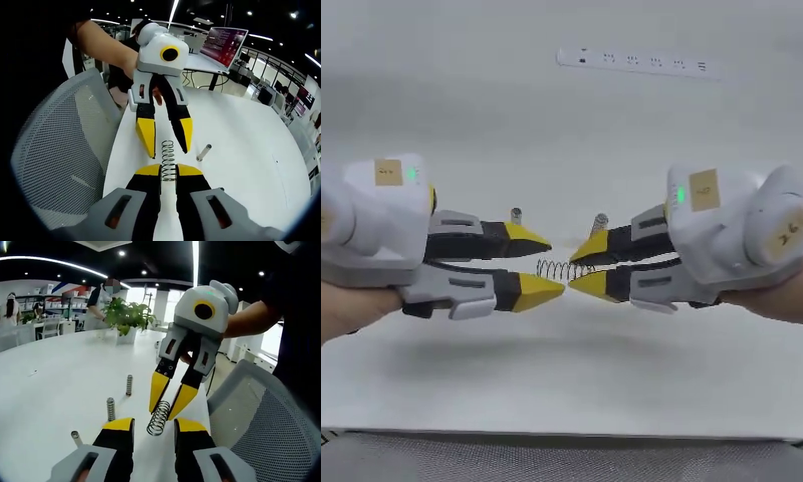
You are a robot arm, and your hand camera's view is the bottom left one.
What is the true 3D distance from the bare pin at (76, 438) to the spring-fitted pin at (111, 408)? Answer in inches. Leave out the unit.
3.8
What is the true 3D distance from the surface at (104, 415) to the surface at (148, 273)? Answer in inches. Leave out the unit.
200.7
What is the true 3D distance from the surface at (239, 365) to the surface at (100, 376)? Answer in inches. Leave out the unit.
17.0
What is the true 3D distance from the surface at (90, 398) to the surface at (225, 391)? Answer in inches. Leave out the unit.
14.5
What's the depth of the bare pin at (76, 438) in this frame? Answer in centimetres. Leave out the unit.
10.9
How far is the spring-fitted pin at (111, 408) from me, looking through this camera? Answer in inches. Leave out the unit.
8.0
